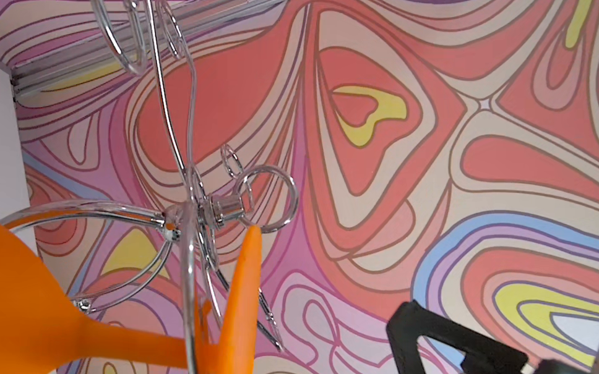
**what depth is the spot at pixel column 322, row 256 at
A) 620 mm
B) 333 mm
C) 179 mm**
A

**From the camera's point of view, is the spot at pixel column 425, row 167 more than 400 mm away?
A) Yes
B) No**
A

**Please compute the straight-line distance between the spot at pixel column 317, row 106 and the spot at pixel column 567, row 308.
A) 241 mm
B) 85 mm
C) 405 mm
D) 144 mm**
C

**Determine whether the spot at pixel column 486, row 216 or the spot at pixel column 24, row 336 is closer to the camera.
A) the spot at pixel column 24, row 336
B) the spot at pixel column 486, row 216**
A

**How far is it from the spot at pixel column 425, row 167 over to the spot at pixel column 24, row 336?
A) 1202 mm
B) 299 mm
C) 599 mm
D) 2411 mm**
C

**The spot at pixel column 322, row 256 and the spot at pixel column 486, row 216: distance?
A) 103 mm
B) 220 mm
C) 49 mm**
B

